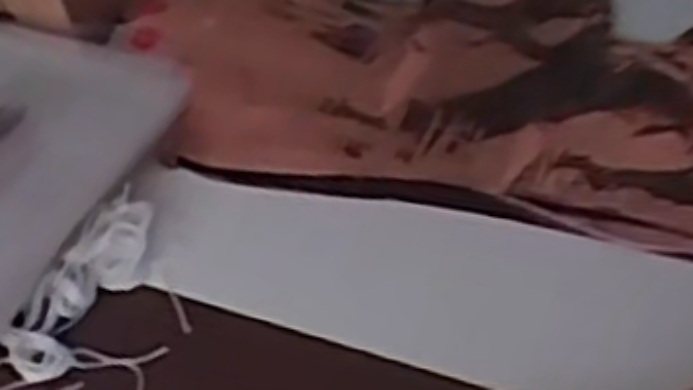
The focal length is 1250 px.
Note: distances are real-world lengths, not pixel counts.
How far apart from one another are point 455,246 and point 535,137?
9.7cm

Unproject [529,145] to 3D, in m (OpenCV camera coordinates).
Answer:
(0.104, -0.028, 0.710)

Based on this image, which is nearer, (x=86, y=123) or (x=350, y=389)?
(x=350, y=389)

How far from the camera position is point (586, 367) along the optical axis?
2.235 feet

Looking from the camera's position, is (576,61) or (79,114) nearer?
(79,114)

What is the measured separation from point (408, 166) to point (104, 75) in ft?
0.578

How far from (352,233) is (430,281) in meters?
0.049

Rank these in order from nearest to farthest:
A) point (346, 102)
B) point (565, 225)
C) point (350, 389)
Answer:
point (350, 389)
point (565, 225)
point (346, 102)

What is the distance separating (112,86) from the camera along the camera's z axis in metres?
0.698

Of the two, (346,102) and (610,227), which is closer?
(610,227)

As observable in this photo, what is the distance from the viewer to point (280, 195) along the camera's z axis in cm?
68.7

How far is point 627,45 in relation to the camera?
77.4 cm

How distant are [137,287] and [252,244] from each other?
0.067 m

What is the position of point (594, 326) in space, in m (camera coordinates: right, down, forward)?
(0.134, 0.071, 0.668)

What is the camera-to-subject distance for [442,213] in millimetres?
661

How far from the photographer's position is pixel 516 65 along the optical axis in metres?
0.750

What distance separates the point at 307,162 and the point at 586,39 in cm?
20.2

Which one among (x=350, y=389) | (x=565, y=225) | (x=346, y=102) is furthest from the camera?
(x=346, y=102)

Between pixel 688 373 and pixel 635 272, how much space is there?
0.077 meters

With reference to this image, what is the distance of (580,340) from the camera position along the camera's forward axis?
673 mm

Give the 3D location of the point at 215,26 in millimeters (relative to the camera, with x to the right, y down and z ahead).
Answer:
(-80, -103, 773)

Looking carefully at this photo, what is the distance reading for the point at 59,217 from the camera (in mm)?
652

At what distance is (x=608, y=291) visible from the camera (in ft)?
2.158
